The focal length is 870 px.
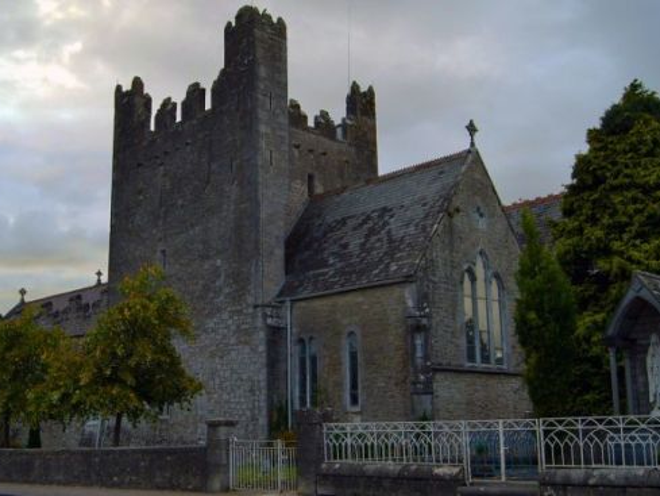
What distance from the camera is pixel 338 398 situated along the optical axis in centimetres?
2934

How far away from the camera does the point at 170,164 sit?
121ft

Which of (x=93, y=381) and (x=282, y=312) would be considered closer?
(x=93, y=381)

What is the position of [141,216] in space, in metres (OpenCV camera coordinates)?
(-8.30, -1.36, 37.95)

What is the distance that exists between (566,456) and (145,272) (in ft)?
47.4

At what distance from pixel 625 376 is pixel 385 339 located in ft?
30.4

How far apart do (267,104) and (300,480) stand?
18.0m

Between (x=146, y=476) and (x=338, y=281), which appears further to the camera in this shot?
(x=338, y=281)

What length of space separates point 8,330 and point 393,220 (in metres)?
14.6

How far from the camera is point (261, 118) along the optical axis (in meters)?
33.5

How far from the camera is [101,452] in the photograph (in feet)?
79.2

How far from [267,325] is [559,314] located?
12792mm

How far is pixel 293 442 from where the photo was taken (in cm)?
2392

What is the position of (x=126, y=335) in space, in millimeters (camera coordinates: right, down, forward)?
(-6092, 2622, 25803)

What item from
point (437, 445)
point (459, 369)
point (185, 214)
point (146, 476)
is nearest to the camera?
point (437, 445)

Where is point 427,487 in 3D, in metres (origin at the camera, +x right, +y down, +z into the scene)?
(1.86, 4.59, 16.78)

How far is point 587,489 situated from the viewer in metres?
14.5

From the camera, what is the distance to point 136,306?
25860mm

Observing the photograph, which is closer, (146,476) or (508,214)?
(146,476)

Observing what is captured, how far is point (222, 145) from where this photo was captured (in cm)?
3456

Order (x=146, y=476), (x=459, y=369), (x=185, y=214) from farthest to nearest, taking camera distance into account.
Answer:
(x=185, y=214)
(x=459, y=369)
(x=146, y=476)

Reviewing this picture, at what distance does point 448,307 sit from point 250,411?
26.3 feet

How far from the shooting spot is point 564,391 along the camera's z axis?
21.0m
